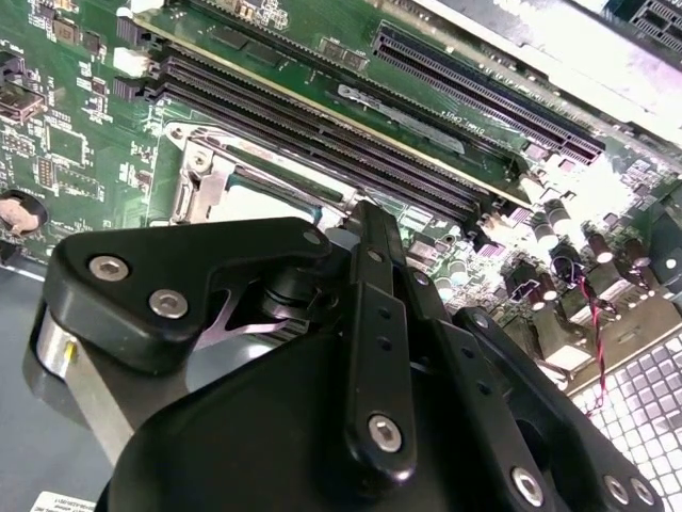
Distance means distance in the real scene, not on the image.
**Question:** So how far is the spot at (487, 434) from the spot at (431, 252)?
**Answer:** 125mm

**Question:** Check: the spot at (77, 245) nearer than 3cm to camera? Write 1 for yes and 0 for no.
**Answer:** 0

